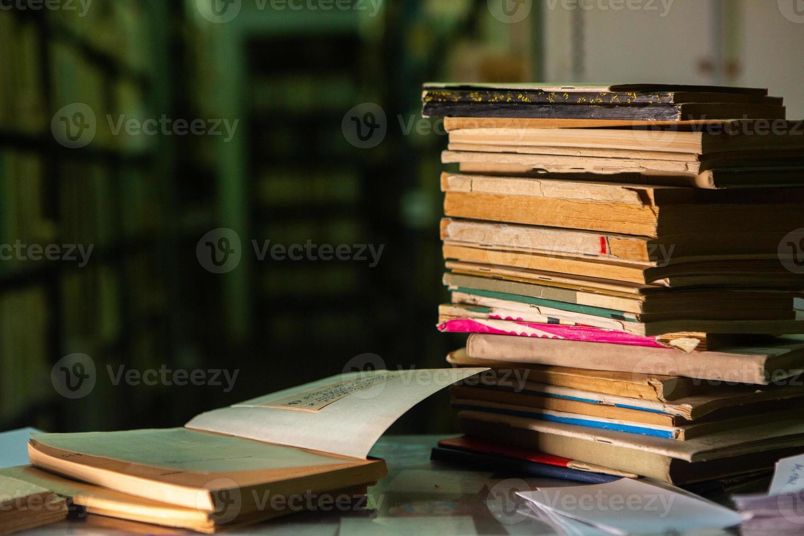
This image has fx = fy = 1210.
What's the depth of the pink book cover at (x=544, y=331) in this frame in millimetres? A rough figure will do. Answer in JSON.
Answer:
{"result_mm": 995}
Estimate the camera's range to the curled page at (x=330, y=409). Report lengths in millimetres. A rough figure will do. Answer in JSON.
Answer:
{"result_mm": 956}
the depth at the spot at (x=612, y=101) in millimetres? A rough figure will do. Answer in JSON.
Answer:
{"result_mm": 952}
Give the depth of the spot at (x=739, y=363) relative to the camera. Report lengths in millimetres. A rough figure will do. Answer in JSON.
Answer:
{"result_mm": 913}
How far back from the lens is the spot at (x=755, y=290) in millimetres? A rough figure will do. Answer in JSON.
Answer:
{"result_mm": 962}
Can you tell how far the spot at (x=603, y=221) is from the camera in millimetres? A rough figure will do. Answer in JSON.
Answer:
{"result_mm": 952}
